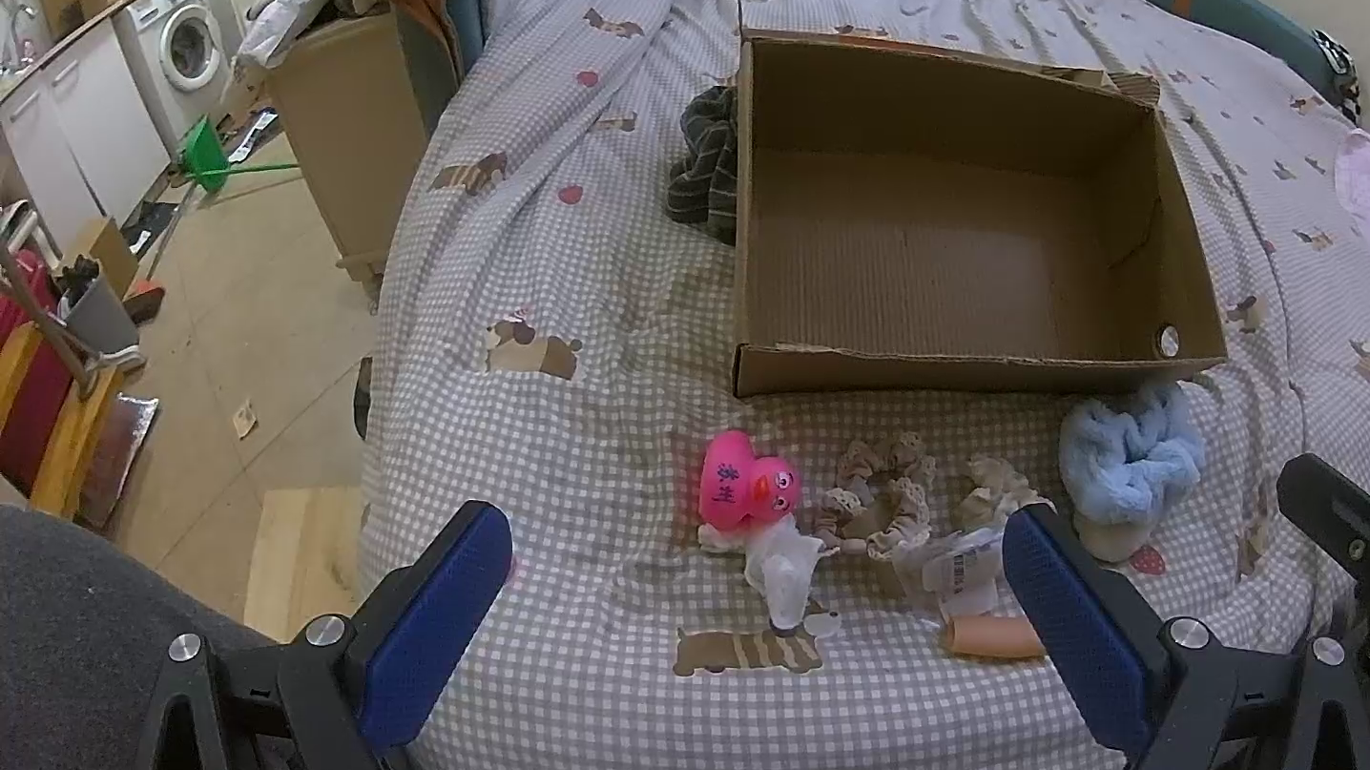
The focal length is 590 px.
Q: Ignoring the half of the frame that the tan tube is in, which half remains to look at, left or right? Return JSON.
A: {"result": "left"}
Q: Setting something down next to the tan tube but not between the pink duck toy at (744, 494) and the tan tube, which side of the tan tube should it go, left or right? Return JSON.
A: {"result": "right"}
Q: Suppose the fluffy blue scrunchie gets flicked horizontally so it crosses the whole picture before leaving. Does it go left or right? Return JSON.
A: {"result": "left"}
Q: Scanning upward from the bottom edge of the image, which of the tan tube or the fluffy blue scrunchie do you hit first? Return JSON.
A: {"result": "the tan tube"}
Q: Consider two statements: the pink duck toy is to the right of the fluffy blue scrunchie, and the pink duck toy is to the left of the fluffy blue scrunchie. Which statement fails, the first claim or the second claim? Return JSON.
A: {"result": "the first claim"}
Q: Which border of the frame, left or right, lies nearest the brown cardboard box at (945, 218)? Return JSON.
A: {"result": "right"}
